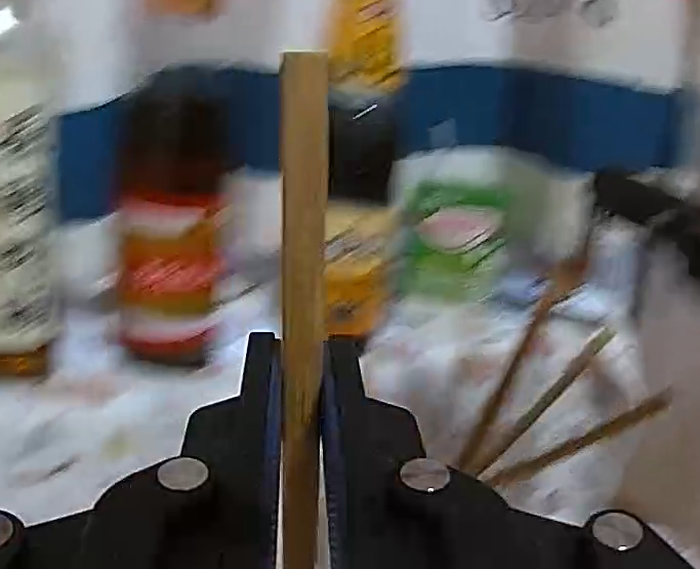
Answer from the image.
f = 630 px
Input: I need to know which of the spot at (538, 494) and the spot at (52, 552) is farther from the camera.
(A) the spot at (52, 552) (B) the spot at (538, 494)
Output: B
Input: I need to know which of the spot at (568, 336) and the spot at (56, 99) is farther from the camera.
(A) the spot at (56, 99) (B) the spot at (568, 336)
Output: B
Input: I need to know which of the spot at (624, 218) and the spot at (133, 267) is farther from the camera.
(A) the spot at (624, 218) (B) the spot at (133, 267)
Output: B
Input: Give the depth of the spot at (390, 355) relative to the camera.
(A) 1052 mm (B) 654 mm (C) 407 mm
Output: C
